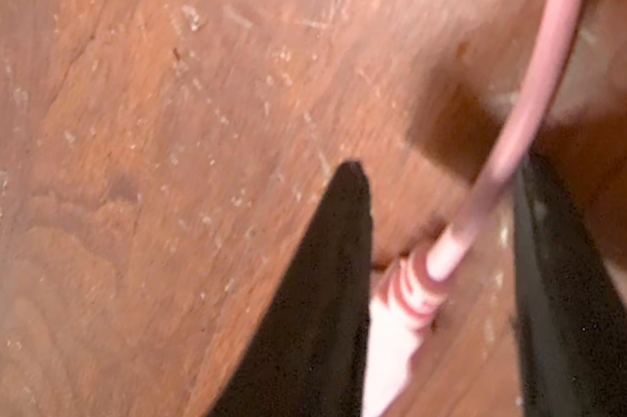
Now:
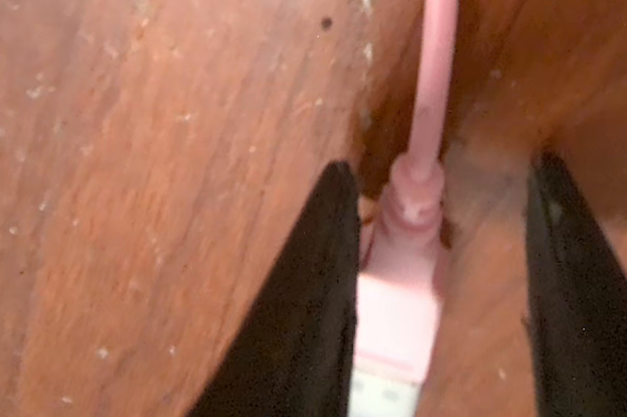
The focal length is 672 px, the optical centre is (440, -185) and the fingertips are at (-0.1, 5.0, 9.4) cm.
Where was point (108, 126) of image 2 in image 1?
[284, 249]
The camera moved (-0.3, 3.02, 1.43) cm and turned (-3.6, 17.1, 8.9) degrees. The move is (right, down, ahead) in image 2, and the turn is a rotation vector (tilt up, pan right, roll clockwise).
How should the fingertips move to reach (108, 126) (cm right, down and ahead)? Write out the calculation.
Match in image 1: (284, 249)
Lens distortion: small
Corrected for the turn = (284, 249) rotated by (3.6, -17.1, -8.9) degrees = (137, 269)
Disparity in y = 269 - 126 = 143 px
Pixels from centre = 269 - (-185) = 454 px
Depth = (focal length * move down - pixels from centre * move ahead) / disparity = (672 * 3.02 - 454 * 1.43) / 143 = (2029.44 - 649.22) / 143 = 1380.22 / 143 = 9.7 cm
Right of the camera ~ -4.7 cm
Down from the camera ~ 4.2 cm
From the fingertips = (right, down, depth) - fingertips = (-4.7, 4.2, 9.7) - (-0.1, 5.0, 9.4) = (-4.6, -0.8, 0.3) cm
Between the fingers? maybe
